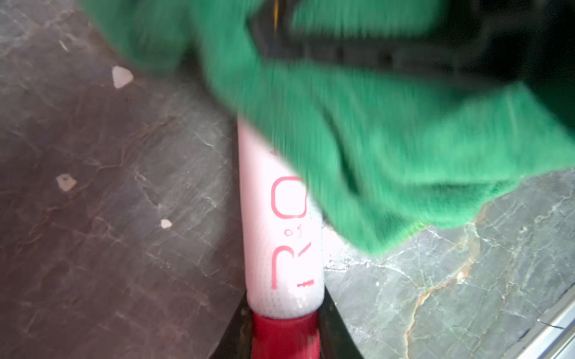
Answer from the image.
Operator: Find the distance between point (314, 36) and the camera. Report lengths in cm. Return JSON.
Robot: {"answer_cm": 6.8}
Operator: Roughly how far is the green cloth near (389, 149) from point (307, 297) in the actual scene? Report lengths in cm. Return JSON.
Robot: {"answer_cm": 5.9}
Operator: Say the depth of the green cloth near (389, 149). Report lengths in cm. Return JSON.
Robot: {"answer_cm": 7.4}
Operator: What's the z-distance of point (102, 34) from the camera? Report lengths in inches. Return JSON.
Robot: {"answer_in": 3.4}
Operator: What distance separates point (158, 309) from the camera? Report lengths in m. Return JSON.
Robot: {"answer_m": 0.092}
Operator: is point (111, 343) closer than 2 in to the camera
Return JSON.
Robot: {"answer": false}
